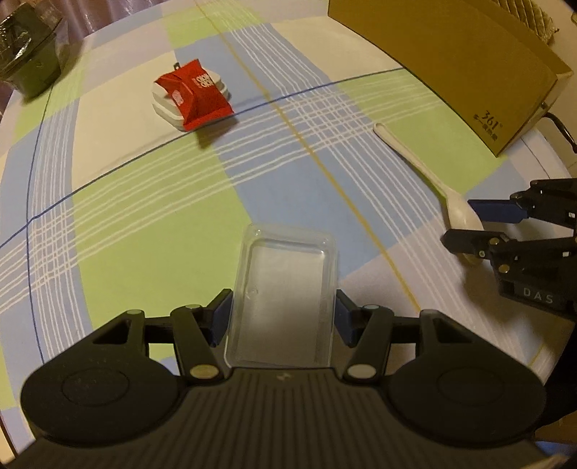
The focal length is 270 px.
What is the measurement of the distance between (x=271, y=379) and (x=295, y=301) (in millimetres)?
106

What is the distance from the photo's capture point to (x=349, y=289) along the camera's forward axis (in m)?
0.172

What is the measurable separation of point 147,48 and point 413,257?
1.395 ft

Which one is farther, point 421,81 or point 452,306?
point 421,81

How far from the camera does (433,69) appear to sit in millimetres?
241

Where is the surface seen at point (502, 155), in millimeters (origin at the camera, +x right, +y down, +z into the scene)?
(255, -88, 228)

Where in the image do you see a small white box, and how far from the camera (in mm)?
(169,108), 210 mm

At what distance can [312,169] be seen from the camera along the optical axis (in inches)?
8.24

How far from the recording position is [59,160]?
212 mm

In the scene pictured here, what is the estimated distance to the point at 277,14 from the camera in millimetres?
327

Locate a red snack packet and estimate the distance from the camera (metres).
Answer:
(196, 96), 0.187 metres

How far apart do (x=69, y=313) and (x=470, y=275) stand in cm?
32.1

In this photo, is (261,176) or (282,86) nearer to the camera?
(261,176)

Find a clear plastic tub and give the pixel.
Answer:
(284,288)

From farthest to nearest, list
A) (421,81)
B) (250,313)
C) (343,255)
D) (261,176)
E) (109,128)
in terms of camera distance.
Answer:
(421,81)
(109,128)
(261,176)
(343,255)
(250,313)

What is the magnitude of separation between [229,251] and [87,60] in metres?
0.434

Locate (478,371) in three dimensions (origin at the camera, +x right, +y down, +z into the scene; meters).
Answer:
(0.051, 0.037, 0.050)

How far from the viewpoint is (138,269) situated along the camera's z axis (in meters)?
0.174

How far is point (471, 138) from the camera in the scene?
0.235 meters

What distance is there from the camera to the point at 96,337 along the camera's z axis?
0.222ft
